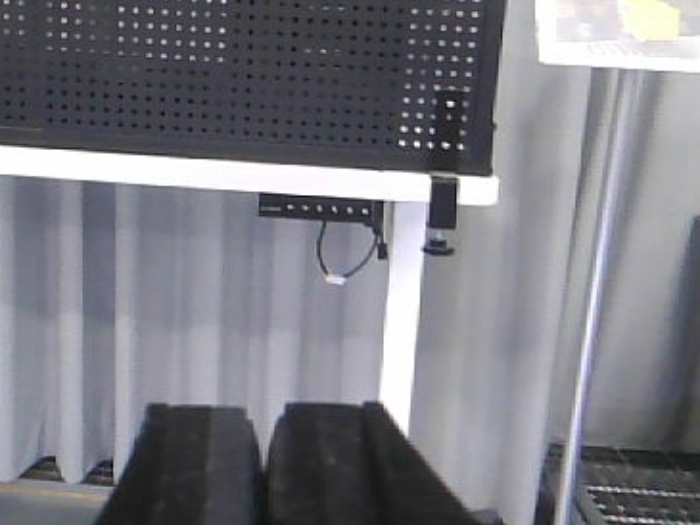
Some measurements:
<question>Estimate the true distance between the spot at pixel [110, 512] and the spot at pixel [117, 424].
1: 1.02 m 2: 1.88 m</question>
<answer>2</answer>
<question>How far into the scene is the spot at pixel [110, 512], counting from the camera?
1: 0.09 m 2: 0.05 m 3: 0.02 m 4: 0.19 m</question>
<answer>1</answer>
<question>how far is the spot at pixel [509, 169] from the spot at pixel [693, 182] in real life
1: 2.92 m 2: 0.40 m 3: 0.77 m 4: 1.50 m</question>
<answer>2</answer>
